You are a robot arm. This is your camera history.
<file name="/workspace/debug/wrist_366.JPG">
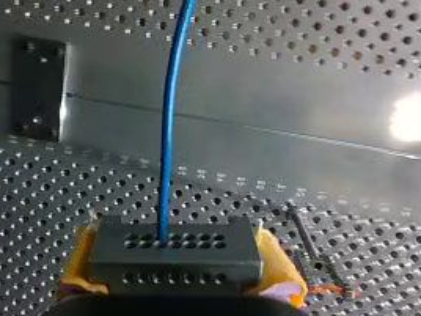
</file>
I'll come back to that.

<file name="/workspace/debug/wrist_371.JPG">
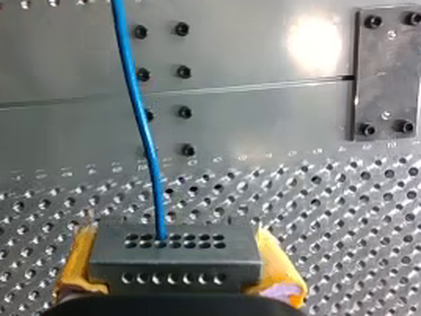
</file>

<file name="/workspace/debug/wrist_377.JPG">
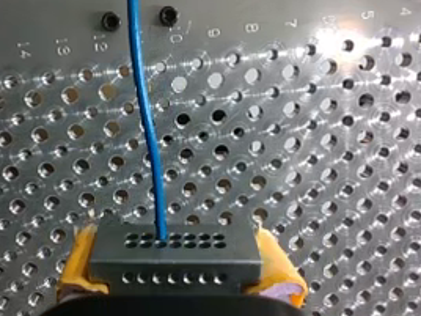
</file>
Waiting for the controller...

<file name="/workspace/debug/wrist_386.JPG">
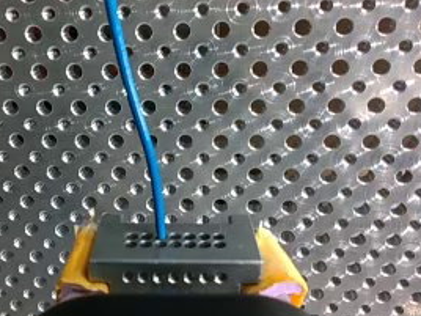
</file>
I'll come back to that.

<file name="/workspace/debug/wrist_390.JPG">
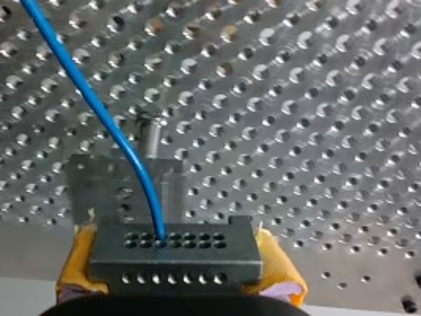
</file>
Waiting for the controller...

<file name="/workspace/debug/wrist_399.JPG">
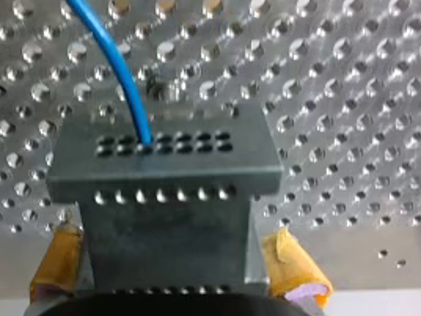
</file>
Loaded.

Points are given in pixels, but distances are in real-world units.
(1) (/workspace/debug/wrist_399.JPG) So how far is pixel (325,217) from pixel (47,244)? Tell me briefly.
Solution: Looks like 17 cm.
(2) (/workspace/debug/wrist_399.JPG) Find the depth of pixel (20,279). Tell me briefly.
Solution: Roughly 30 cm.
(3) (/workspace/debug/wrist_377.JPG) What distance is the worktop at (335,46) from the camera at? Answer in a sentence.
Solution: It's 26 cm away.
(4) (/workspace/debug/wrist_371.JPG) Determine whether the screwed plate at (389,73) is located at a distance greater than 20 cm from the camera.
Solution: Yes.
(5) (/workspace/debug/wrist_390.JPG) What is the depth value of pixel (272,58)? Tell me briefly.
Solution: Estimated at 26 cm.
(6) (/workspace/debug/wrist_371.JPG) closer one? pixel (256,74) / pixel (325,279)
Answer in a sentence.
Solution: Pixel (256,74) is in front.
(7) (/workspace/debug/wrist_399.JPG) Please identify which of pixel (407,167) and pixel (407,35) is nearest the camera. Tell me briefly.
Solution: pixel (407,35)
